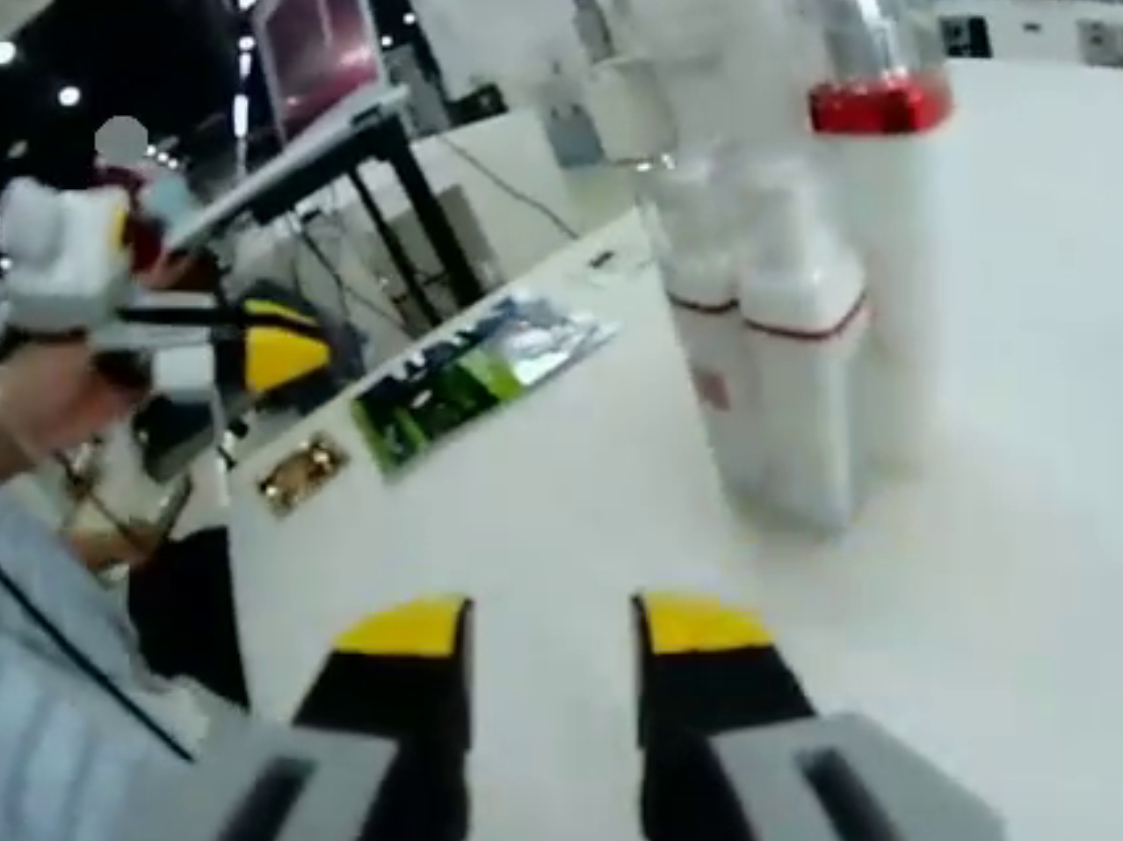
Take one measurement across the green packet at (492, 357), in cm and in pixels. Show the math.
Real size ≈ 15.6 cm
Edges: (365, 436), (567, 312)
Size in pixels = √((567 − 365)² + (436 − 312)²) = 237 px
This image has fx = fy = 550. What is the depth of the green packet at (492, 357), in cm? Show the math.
Distance from the camera = focal length × real size / size in pixels = 550 × 15.6 / 237 = 36.2 cm
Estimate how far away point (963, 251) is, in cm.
25.0
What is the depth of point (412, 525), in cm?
24.5
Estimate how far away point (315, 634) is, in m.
0.20
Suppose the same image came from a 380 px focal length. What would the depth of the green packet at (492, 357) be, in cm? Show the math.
Distance from the camera = focal length × real size / size in pixels = 380 × 15.6 / 237 = 25.0 cm
